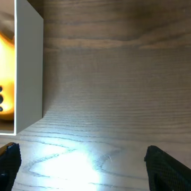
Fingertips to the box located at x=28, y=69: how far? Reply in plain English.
About 0.193 m.
